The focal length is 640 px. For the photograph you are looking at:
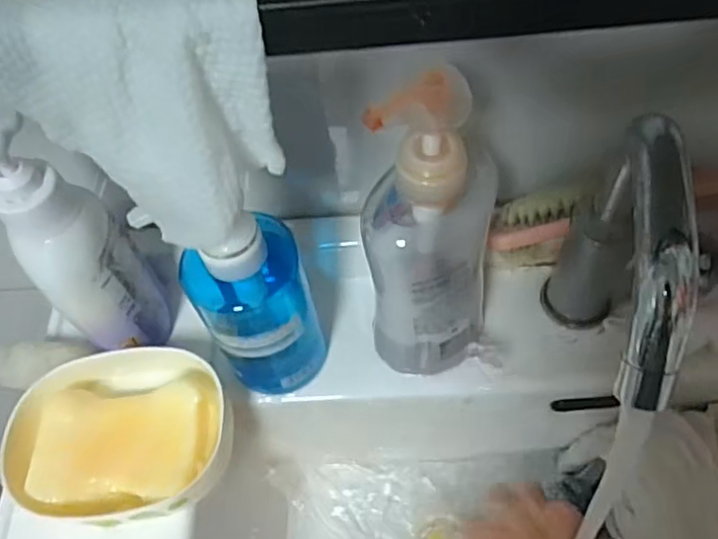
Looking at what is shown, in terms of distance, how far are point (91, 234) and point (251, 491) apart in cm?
21.8

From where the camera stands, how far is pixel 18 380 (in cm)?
43.2

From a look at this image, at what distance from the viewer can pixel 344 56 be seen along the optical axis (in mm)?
438

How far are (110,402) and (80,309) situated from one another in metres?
0.072

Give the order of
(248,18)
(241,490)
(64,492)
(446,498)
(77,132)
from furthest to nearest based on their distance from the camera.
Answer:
(446,498) > (241,490) > (64,492) > (77,132) > (248,18)

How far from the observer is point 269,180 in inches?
17.66

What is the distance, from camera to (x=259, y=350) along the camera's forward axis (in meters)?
0.397

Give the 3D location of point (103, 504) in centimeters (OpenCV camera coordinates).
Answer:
(-15.9, 14.6, 40.4)

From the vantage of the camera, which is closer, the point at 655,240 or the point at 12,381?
the point at 655,240

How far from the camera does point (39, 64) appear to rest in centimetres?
20.7

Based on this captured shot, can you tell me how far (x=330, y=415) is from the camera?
542 mm

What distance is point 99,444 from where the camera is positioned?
0.417m

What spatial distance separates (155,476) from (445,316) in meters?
0.206

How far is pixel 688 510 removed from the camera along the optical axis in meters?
0.405

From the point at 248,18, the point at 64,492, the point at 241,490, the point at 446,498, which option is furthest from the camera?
the point at 446,498

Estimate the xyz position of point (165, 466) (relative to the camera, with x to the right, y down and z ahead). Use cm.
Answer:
(-12.1, 12.3, 40.4)

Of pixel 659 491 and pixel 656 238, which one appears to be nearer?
pixel 656 238

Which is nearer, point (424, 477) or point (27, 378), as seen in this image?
point (27, 378)

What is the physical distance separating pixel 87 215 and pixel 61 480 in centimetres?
17.2

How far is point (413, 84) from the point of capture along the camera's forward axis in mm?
265

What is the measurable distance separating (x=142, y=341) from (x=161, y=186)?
0.767 ft

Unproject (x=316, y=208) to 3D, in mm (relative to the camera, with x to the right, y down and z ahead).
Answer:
(-31, -44, 464)

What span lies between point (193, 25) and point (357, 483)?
1.385ft
